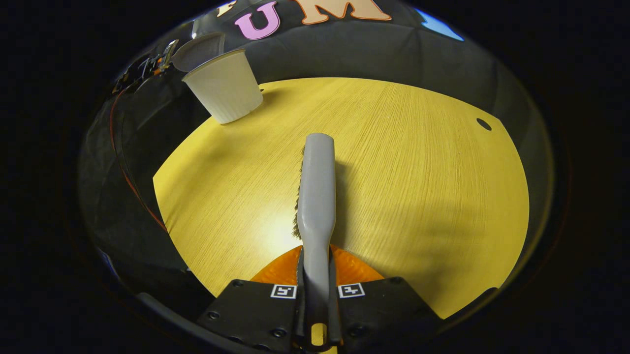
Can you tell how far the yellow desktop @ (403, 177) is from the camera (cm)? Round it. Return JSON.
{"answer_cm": 17}
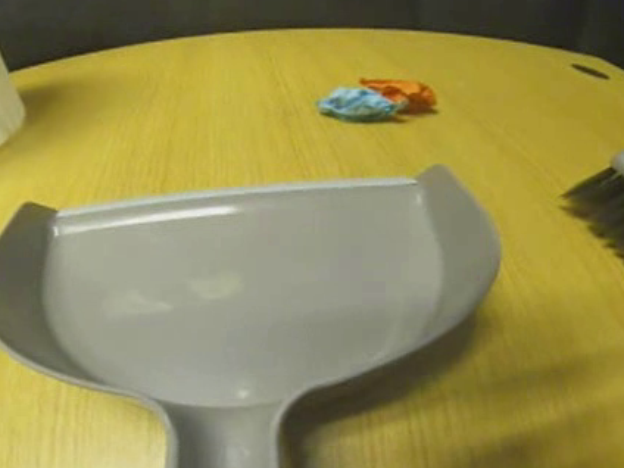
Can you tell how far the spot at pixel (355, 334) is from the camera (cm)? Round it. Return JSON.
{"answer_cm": 18}
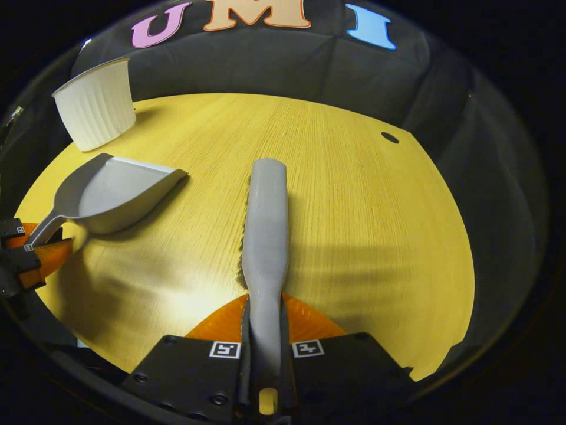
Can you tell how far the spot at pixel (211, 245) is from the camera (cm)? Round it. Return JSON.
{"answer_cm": 17}
